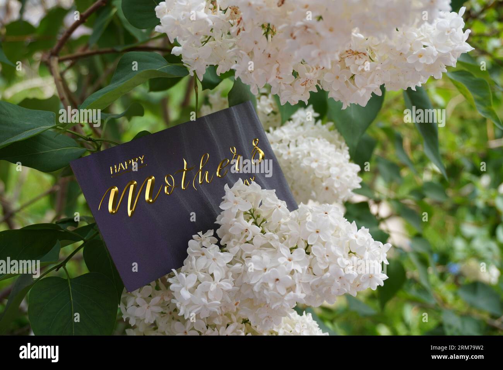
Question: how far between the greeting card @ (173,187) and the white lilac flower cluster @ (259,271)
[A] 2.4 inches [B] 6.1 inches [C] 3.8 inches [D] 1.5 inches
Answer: [C] 3.8 inches

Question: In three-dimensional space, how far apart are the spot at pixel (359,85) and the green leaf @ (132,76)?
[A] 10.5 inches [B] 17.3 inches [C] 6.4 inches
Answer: [C] 6.4 inches

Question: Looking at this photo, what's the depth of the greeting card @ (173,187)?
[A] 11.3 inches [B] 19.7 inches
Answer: [B] 19.7 inches

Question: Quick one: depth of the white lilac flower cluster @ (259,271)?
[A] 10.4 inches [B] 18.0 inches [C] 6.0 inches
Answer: [B] 18.0 inches

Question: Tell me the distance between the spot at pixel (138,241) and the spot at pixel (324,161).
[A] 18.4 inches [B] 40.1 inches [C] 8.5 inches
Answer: [C] 8.5 inches

